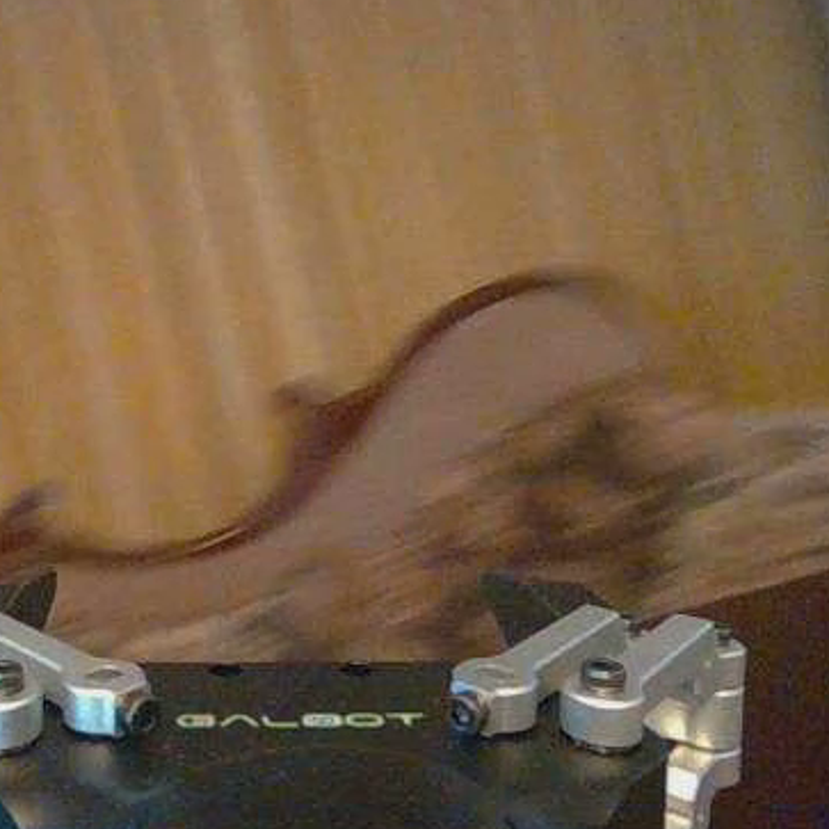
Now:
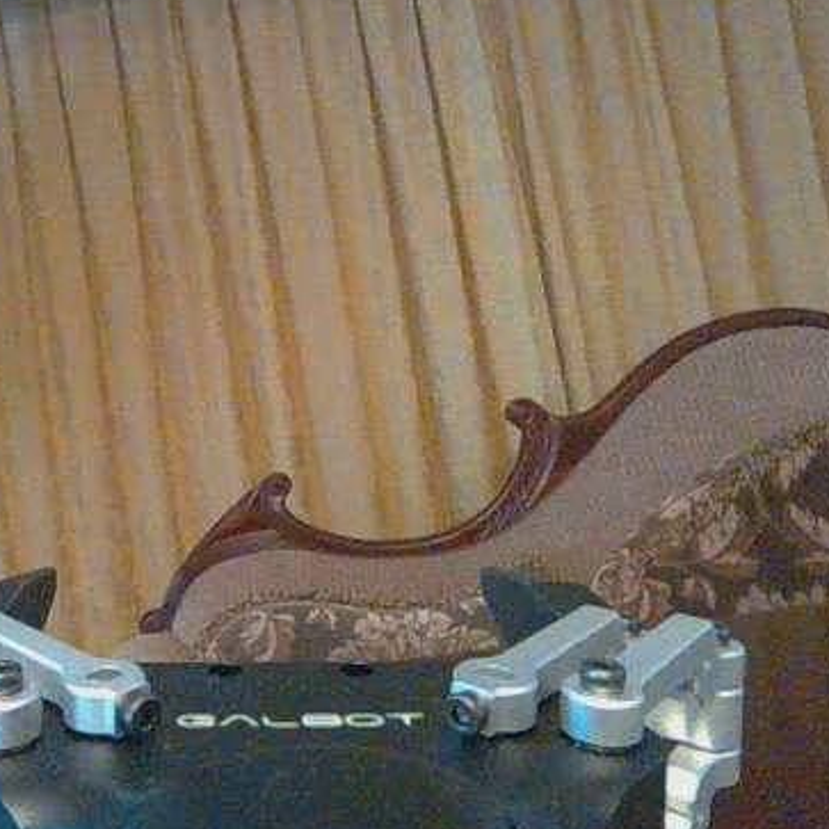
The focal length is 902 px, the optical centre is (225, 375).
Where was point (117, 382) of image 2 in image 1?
out of view
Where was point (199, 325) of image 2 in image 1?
out of view
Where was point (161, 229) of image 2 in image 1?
out of view
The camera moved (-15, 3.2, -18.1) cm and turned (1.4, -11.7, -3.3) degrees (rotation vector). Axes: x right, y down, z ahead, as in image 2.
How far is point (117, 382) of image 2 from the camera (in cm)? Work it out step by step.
Same point in image 1: out of view, so can't triangulate
Depth ≈ 257.6 cm
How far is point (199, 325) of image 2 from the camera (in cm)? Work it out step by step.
Same point in image 1: out of view, so can't triangulate
Depth ≈ 254.6 cm
